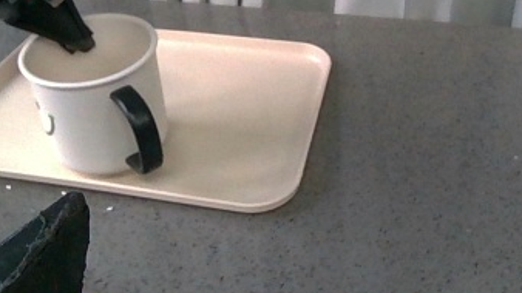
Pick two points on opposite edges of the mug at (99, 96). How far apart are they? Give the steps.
Actual size ≈ 8.4 cm
Edges: (37, 104), (161, 89)
Size in the image = sqrt((161 - 37)^2 + (104 - 89)^2) = 125 px
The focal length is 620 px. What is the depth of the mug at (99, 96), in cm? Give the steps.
Distance = focal length * actual size / size in the image = 620 * 8.4 / 125 = 41.7 cm
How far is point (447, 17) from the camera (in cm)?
66.6
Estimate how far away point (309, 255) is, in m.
0.397
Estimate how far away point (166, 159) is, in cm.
47.5
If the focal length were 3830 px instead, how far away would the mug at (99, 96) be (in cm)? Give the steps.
Distance = focal length * actual size / size in the image = 3830 * 8.4 / 125 = 257.4 cm
